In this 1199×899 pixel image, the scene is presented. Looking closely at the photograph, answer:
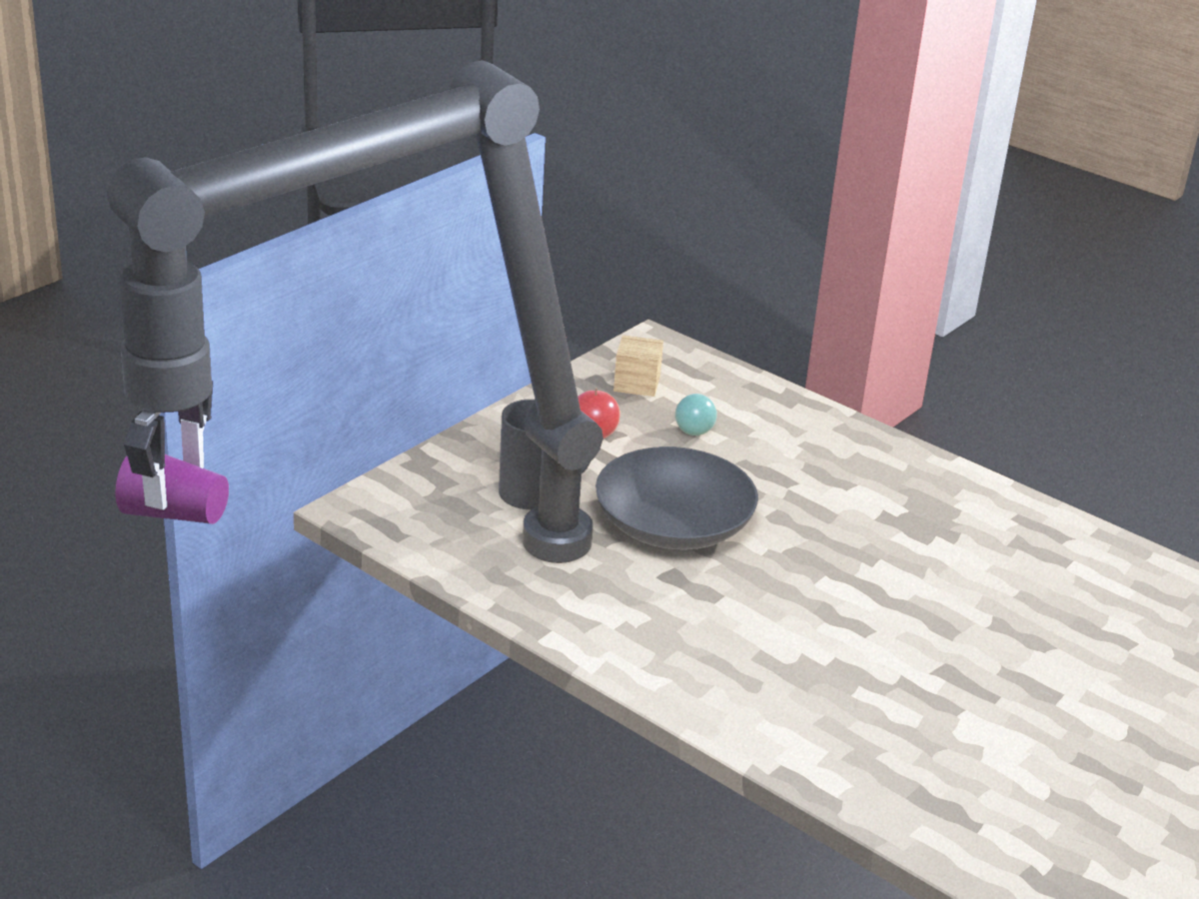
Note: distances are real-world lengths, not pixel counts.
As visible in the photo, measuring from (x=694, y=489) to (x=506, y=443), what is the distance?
250 millimetres

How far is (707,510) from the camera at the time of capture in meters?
2.248

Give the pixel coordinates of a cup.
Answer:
(181, 489)

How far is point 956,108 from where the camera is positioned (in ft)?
11.587

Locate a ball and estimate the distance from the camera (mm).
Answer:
(695, 415), 2367 mm

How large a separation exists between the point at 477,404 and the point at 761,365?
1.407 metres

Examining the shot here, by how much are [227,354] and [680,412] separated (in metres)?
0.588

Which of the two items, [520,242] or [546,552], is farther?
[546,552]

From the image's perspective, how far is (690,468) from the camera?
228.4 cm

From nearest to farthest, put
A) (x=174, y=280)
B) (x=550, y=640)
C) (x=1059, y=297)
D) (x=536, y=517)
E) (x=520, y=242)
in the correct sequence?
(x=174, y=280)
(x=520, y=242)
(x=550, y=640)
(x=536, y=517)
(x=1059, y=297)

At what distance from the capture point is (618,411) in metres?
2.365

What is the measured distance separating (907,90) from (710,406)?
123.7 cm

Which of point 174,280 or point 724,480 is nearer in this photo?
point 174,280

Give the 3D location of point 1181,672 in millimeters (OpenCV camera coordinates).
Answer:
(652, 250, 2043)

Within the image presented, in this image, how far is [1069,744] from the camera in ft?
6.328

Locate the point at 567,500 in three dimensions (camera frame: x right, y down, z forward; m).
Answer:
(-0.038, 0.060, 2.116)

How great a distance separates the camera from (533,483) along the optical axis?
2214mm

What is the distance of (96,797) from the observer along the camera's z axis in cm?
282.4

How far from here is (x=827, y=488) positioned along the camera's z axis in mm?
2315
